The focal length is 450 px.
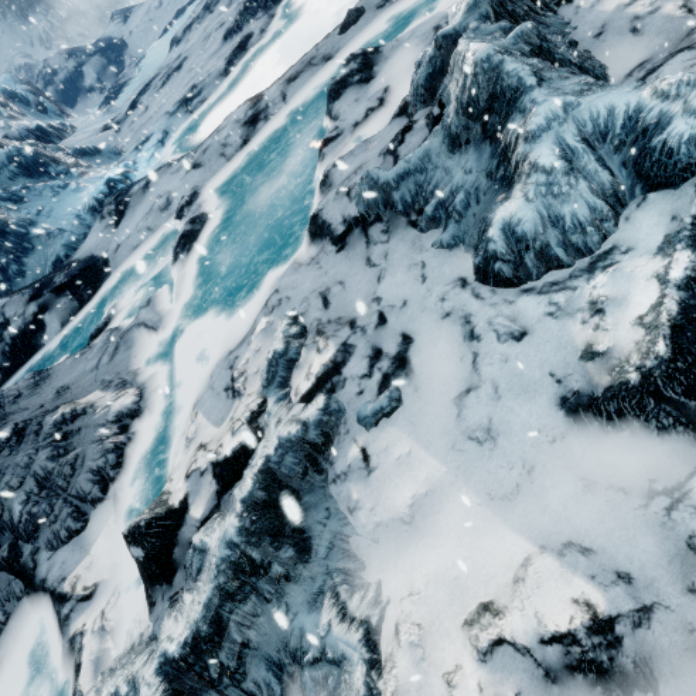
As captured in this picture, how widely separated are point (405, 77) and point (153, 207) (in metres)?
8.24

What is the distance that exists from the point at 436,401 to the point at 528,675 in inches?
84.2

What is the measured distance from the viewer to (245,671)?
148 inches

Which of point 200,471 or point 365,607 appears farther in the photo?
point 200,471

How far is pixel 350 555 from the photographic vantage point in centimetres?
384

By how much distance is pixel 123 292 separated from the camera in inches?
493

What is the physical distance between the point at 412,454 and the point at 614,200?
111 inches

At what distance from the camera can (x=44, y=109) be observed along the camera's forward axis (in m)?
34.8

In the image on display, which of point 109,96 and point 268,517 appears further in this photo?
point 109,96

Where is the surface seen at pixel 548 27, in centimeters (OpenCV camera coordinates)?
(253, -402, 558)

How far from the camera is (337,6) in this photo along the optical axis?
1490 centimetres

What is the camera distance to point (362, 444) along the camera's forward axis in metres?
4.29

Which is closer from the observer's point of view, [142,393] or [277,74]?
[142,393]

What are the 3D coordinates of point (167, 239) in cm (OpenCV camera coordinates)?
(-463, -280, 1230)

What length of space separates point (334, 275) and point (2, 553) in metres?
6.41

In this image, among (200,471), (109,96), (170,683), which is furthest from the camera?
(109,96)

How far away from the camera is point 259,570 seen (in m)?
3.97

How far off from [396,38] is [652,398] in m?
9.30

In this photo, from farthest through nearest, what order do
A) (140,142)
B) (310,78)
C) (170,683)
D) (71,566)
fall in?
(140,142) → (310,78) → (71,566) → (170,683)

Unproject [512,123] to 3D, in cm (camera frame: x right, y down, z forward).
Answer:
(161, -217, 432)

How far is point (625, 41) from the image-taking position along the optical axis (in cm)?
500

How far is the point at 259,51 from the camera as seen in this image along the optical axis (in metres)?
17.4

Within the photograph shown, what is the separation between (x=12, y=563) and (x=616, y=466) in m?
8.18
